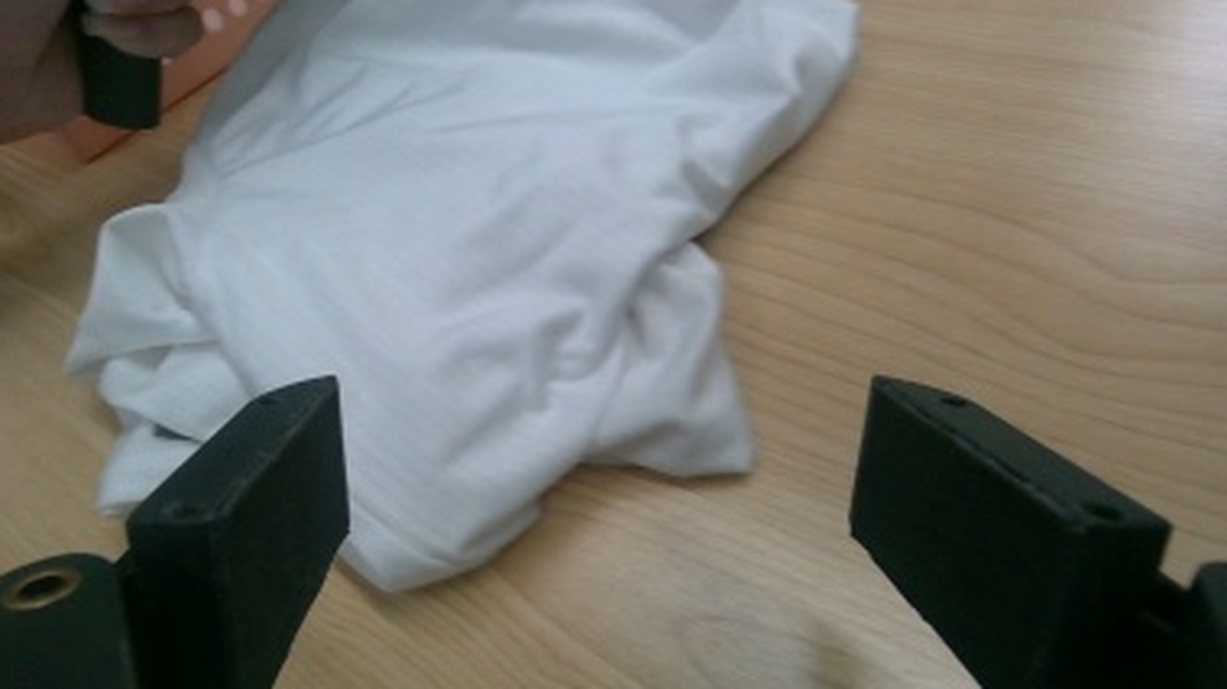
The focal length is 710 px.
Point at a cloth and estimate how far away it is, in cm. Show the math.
Pixel: (471, 160)
Edges: (92, 289), (720, 289)
Span in pixels = 720 - 92 = 628 px
Physical span ≈ 15.3 cm
Depth = focal length · physical span / span in pixels = 710 · 15.3 / 628 = 17.3 cm
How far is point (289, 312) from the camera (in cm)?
16.1
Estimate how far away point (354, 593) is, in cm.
15.2
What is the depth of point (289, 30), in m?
0.244
